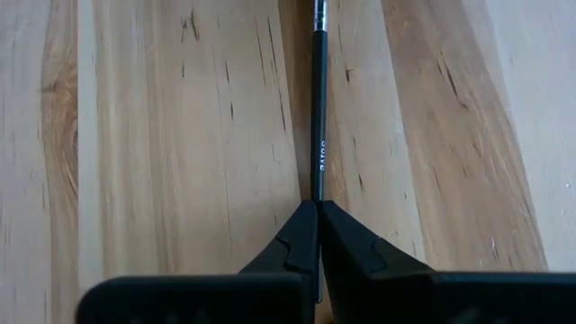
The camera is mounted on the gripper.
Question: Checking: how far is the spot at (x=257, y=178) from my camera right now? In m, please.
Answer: Maybe 0.09m.

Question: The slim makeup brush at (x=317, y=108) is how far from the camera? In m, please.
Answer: Depth: 0.08m.

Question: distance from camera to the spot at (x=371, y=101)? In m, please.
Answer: Looks like 0.09m.

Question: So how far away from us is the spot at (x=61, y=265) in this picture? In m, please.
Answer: That's 0.09m.

